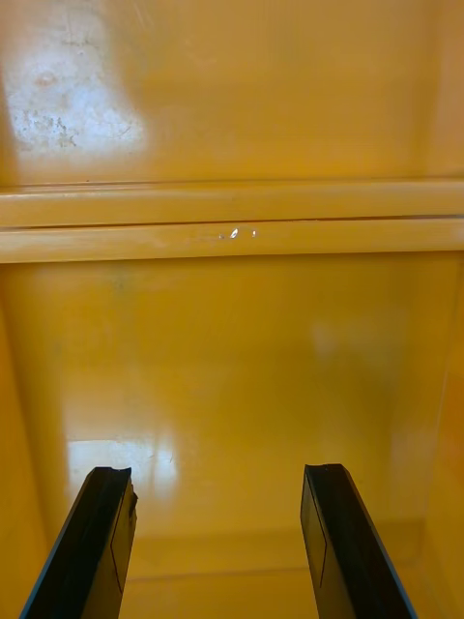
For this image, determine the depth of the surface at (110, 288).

0.244 m

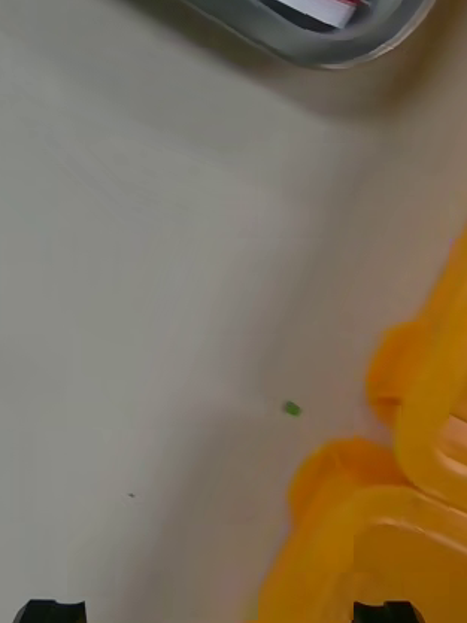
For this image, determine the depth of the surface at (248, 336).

0.252 m

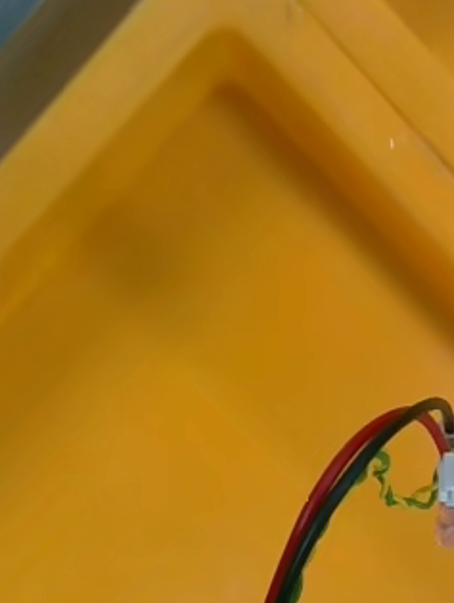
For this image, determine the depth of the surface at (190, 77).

0.208 m

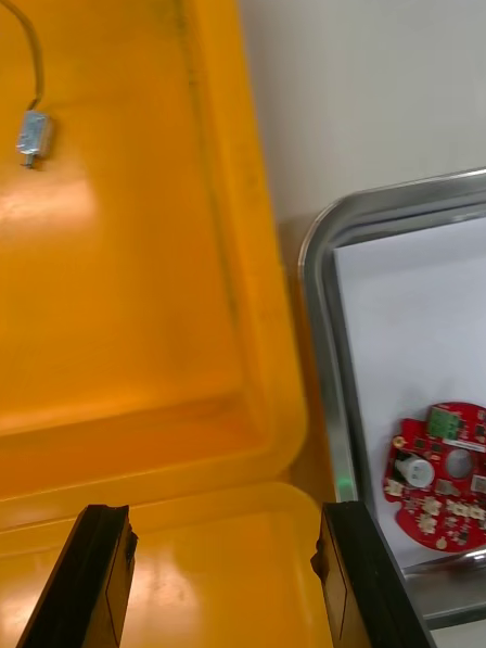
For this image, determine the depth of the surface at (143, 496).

0.191 m

